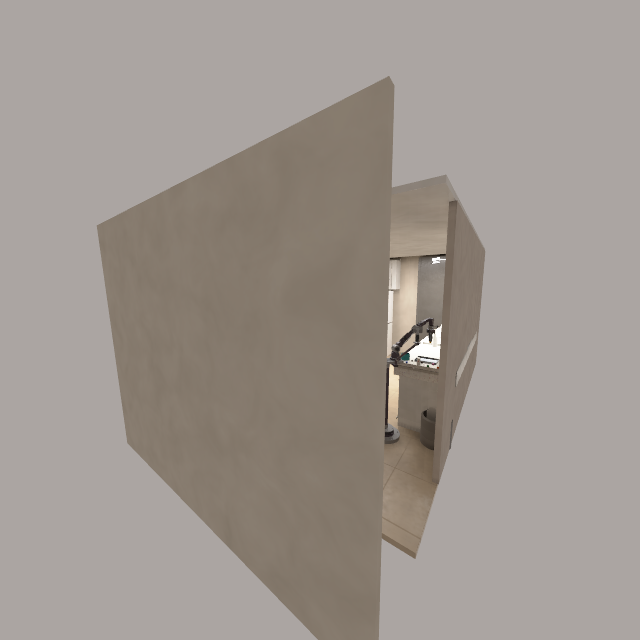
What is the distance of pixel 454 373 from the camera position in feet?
8.77

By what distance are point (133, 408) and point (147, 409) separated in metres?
0.43

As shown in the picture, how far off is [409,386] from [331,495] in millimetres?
2296

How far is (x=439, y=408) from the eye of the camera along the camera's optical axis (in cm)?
225.8

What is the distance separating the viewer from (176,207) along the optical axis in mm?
1628

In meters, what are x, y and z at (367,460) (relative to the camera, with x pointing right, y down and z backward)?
(0.193, 0.570, -1.003)

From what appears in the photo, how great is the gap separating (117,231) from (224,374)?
1902 mm

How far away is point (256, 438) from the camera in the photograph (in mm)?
1433

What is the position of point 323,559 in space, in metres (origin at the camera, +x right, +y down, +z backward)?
(0.017, 1.193, -1.231)

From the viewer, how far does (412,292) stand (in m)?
6.38

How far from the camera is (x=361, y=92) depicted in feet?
2.72

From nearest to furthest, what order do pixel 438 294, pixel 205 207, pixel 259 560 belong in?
pixel 205 207 → pixel 259 560 → pixel 438 294

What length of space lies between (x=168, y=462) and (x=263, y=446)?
5.038ft

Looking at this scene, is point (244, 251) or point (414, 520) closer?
point (244, 251)

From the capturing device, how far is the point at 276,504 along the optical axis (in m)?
1.40

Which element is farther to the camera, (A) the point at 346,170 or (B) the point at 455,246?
(B) the point at 455,246

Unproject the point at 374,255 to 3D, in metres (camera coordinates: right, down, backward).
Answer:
(0.193, -0.228, -0.875)

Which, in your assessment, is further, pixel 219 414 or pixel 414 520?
pixel 414 520

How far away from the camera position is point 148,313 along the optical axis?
6.979 ft

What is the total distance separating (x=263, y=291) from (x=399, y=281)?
229.30 inches

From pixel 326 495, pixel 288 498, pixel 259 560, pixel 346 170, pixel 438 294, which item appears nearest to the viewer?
pixel 346 170

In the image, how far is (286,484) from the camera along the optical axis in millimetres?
1326

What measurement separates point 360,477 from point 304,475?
339 mm
